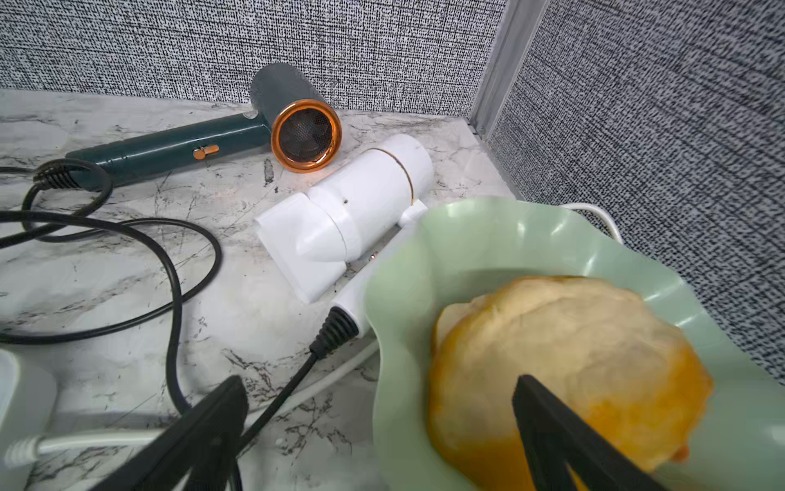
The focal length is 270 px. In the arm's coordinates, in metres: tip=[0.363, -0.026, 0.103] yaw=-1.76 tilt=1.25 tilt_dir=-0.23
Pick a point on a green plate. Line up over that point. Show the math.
Green plate: at (467, 239)
Where the gripper would land: (374, 422)
Gap right in the picture ≈ 0.074 m
Gap up in the picture ≈ 0.125 m
Picture right, in the arm's axes = (cos(yaw), sin(yaw)) = (cos(-1.76), sin(-1.76)) = (-0.188, -0.982)
Picture up, in the arm's axes = (-sin(yaw), cos(yaw)) = (0.982, -0.188)
Move = gap right * picture right + gap up * picture up = 0.074 * (-0.188, -0.982) + 0.125 * (0.982, -0.188) = (0.109, -0.096) m
Goal = tip + move = (0.363, -0.026) + (0.109, -0.096) = (0.472, -0.122) m
Distance to move = sqrt(0.109^2 + (-0.096)^2) = 0.145 m
Already lined up (within 0.02 m)? 0.145 >= 0.02, so no
